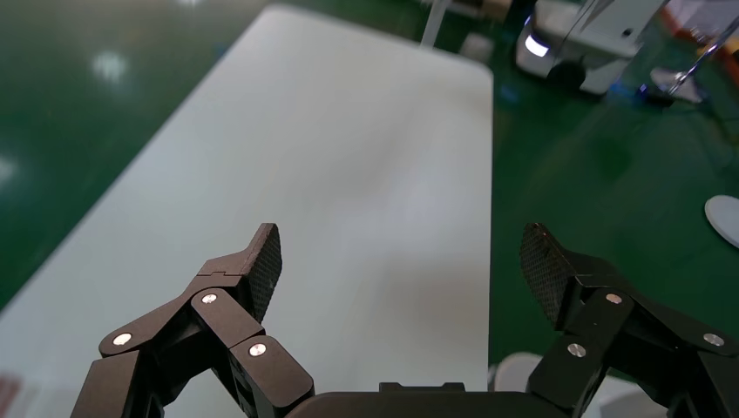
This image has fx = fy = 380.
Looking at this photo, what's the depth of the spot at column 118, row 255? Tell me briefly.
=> Maybe 18.2 in.
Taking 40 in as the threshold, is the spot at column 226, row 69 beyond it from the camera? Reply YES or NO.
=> NO
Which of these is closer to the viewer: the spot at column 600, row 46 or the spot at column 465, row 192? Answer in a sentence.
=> It's the spot at column 465, row 192.
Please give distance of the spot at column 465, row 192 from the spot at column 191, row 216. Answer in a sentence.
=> I'd say 17.2 in.
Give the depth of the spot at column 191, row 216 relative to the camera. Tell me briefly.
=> Around 20.3 in.
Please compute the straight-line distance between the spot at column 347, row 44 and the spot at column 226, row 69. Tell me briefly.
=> Around 10.6 in.
